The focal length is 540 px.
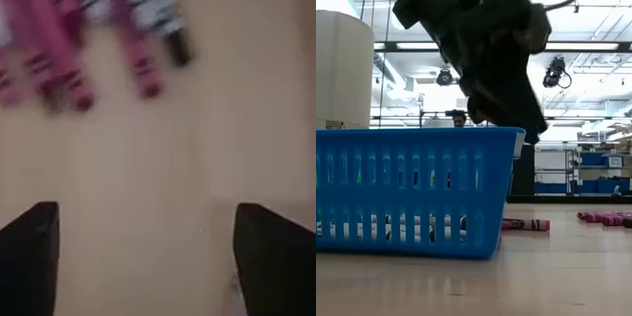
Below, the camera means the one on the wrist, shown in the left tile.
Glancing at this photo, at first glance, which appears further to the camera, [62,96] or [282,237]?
[62,96]

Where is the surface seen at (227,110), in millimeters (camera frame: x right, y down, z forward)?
(26, -19, 212)

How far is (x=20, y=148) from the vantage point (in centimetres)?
19.2

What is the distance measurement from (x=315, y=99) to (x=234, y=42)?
4.0cm

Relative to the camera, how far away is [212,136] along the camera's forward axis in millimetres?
208

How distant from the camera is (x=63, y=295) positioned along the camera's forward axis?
0.184 metres

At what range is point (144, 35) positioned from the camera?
0.685ft

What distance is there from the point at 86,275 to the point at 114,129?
54 millimetres

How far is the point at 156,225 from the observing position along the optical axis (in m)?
0.196

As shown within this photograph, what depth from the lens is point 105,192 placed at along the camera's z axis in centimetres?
19.5

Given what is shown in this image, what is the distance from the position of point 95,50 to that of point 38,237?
5.23 inches

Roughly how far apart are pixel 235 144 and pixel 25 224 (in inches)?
5.14

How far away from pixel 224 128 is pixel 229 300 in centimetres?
6.4

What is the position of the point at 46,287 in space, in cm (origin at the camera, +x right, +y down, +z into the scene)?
(-1.9, 2.2, 8.9)

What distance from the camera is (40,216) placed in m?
0.096

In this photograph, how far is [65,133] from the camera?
19.6 centimetres

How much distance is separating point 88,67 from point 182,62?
0.120 ft

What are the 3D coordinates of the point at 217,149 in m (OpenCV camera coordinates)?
(0.022, -0.003, 0.208)

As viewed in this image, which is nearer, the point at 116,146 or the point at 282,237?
the point at 282,237

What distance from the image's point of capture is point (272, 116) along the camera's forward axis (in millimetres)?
216
